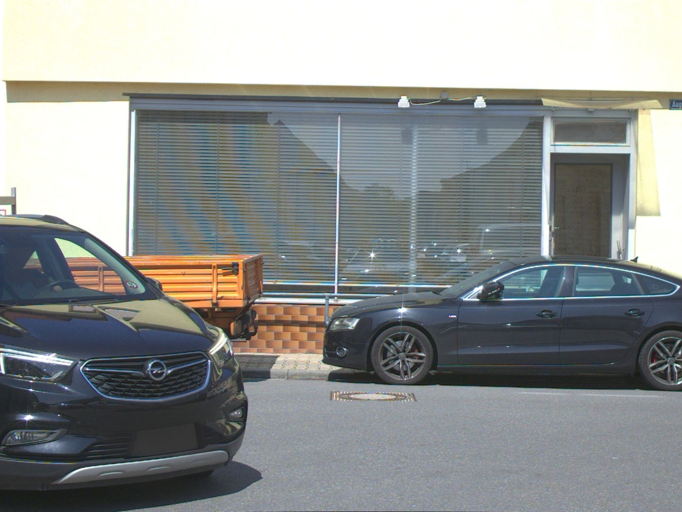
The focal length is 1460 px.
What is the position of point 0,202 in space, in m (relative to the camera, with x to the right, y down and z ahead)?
(-3.69, -0.58, 15.89)

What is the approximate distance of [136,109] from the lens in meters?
18.3

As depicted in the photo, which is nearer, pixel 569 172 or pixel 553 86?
pixel 553 86

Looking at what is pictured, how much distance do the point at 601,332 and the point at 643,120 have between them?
3988mm

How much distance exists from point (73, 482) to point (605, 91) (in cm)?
1175

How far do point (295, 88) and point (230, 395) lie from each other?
10567 mm

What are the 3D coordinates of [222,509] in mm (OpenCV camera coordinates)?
(-653, 1390, 8082)

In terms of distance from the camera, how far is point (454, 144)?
22129 millimetres

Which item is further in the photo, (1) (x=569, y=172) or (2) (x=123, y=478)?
(1) (x=569, y=172)

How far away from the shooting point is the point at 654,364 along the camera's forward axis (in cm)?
1523

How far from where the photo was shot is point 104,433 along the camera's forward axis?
774cm

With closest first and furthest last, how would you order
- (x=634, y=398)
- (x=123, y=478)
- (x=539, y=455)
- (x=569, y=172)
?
(x=123, y=478), (x=539, y=455), (x=634, y=398), (x=569, y=172)

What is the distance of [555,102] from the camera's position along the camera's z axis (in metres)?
18.1

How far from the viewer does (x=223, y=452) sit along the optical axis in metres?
8.05

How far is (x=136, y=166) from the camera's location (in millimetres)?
18246

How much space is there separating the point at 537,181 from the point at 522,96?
13.8ft

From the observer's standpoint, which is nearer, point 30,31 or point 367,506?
point 367,506

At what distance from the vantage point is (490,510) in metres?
8.20

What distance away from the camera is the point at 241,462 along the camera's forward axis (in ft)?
27.3

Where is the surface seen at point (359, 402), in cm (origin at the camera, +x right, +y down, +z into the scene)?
(17, 130, 1298)

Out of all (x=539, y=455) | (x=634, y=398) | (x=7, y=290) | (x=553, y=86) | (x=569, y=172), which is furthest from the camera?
(x=569, y=172)

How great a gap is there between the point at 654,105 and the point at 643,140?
0.49 m

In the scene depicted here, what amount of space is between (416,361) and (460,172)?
735cm
